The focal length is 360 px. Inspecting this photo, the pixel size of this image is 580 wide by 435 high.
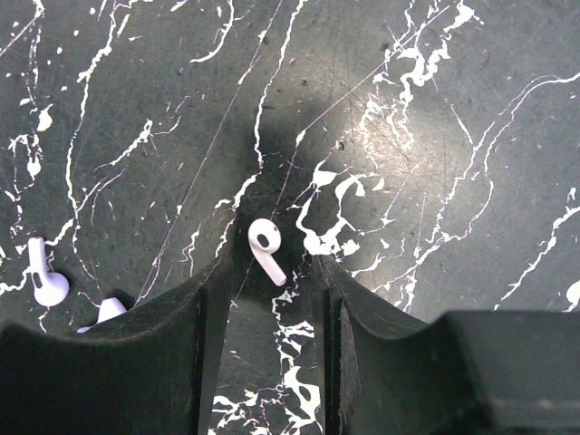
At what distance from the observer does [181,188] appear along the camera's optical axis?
0.159 meters

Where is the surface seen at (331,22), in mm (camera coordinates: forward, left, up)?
(139, -16, 78)

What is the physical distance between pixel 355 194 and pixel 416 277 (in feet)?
0.159

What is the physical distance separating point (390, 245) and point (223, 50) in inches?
4.29

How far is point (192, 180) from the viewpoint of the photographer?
0.519 ft

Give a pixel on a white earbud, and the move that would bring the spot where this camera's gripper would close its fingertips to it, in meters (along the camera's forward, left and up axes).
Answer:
(265,246), offset (0.012, 0.003, 0.005)

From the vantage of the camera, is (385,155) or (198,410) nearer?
(198,410)

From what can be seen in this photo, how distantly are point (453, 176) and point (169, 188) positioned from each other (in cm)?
12.4

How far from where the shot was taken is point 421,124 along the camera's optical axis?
146 mm

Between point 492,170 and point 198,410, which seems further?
point 492,170

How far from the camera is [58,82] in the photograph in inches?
5.93

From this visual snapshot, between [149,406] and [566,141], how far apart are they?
174 mm

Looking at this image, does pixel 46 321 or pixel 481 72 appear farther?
pixel 46 321

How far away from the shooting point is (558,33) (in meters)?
0.135

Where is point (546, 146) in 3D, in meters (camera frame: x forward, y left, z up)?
(0.146, -0.106, 0.031)

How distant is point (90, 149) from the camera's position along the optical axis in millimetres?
157

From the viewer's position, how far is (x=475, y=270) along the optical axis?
0.161m

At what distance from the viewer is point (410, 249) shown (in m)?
0.160
